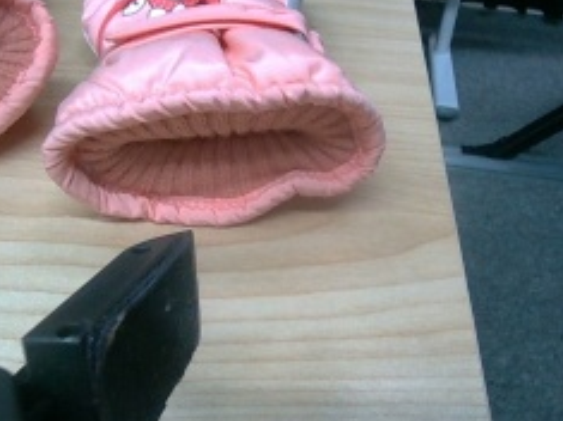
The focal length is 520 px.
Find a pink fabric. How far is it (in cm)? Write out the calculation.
Position in the image: (214, 125)
Edge pixels: (48, 136), (323, 56)
Size in the image = √((323 - 48)² + (136 - 56)²) = 286 px
True size ≈ 8.0 cm
Distance = focal length · true size / size in the image = 520 · 8.0 / 286 = 14.5 cm
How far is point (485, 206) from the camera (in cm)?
115.9
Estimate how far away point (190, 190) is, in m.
0.168
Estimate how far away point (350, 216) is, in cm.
18.5
